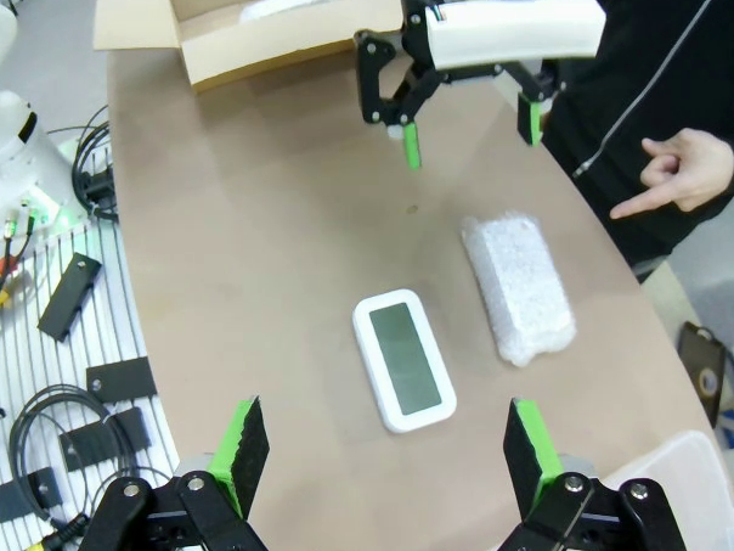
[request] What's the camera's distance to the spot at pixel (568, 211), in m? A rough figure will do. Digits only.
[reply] 0.56
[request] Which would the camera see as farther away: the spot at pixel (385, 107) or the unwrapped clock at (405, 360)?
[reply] unwrapped clock at (405, 360)
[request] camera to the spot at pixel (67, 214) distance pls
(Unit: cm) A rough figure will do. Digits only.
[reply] 67
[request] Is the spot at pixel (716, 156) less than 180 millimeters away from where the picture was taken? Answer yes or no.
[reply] No.
